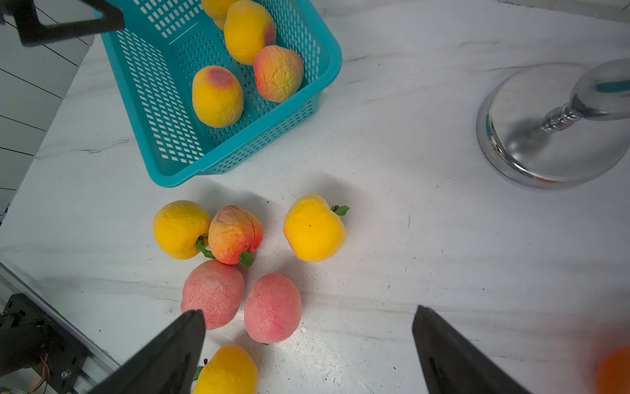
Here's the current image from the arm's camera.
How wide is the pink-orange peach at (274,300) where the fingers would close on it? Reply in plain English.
The breadth of the pink-orange peach at (274,300) is about 0.067 m.

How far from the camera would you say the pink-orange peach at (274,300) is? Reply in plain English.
The pink-orange peach at (274,300) lies at roughly 0.255 m from the camera.

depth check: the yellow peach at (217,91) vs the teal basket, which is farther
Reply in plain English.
From the camera's viewpoint, the farther of the yellow peach at (217,91) and the teal basket is the teal basket.

